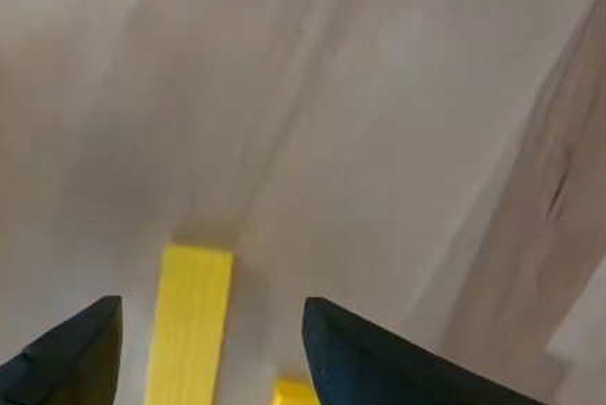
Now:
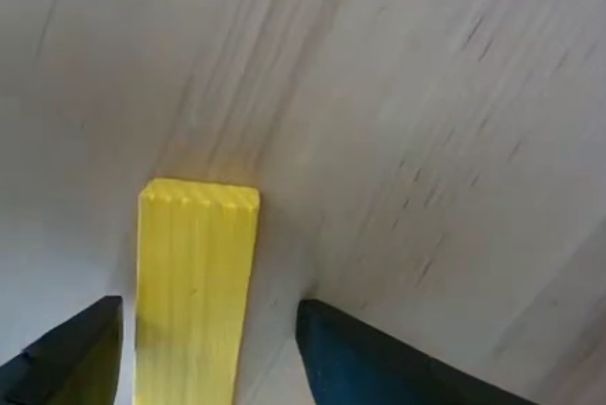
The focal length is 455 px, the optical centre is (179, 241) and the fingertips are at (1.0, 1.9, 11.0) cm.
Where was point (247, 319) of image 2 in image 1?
[224, 341]
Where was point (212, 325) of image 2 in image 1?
[201, 344]
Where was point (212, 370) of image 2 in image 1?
[201, 371]
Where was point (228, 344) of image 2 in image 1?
[211, 358]
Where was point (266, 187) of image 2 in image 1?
[238, 250]
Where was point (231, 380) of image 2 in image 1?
[212, 387]
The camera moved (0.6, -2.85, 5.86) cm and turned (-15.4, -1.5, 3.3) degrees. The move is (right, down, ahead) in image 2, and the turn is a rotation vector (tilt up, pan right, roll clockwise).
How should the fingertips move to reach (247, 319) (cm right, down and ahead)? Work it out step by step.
Same point in image 1: (224, 341)
Lens distortion: small
With the camera's turn undone = (224, 341) rotated by (15.4, 1.5, -3.3) degrees = (237, 214)
Disparity in y = 214 - 319 = -105 px
Pixels from centre = 214 - 241 = -27 px
Depth = (focal length * move down - pixels from centre * move ahead) / disparity = (455 * (-2.85) - (-27) * 5.86) / (-105) = (-1296.75 - (-158.22)) / (-105) = -1138.53 / (-105) = 10.8 cm
Right of the camera = (x - centre x) * depth / focal length = (247 - 179) * 10.8 / 455 = 1.6 cm
Down from the camera = (y - centre y) * depth / focal length = (319 - 241) * 10.8 / 455 = 1.9 cm
From the fingertips = (right, down, depth) - fingertips = (1.6, 1.9, 10.8) - (1.0, 1.9, 11.0) = (0.6, 0.0, -0.2) cm
Between the fingers? yes
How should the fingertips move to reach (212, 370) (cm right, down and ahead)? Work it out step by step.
Same point in image 1: (201, 371)
Lens distortion: small
With the camera's turn undone = (201, 371) rotated by (15.4, 1.5, -3.3) degrees = (216, 244)
Disparity in y = 244 - 370 = -126 px
Pixels from centre = 244 - 241 = 3 px
Depth = (focal length * move down - pixels from centre * move ahead) / disparity = (455 * (-2.85) - 3 * 5.86) / (-126) = (-1296.75 - 17.58) / (-126) = -1314.33 / (-126) = 10.4 cm
Right of the camera = (x - centre x) * depth / focal length = (212 - 179) * 10.4 / 455 = 0.8 cm
Down from the camera = (y - centre y) * depth / focal length = (370 - 241) * 10.4 / 455 = 2.9 cm
From the fingertips = (right, down, depth) - fingertips = (0.8, 2.9, 10.4) - (1.0, 1.9, 11.0) = (-0.2, 1.0, -0.6) cm
Between the fingers? yes
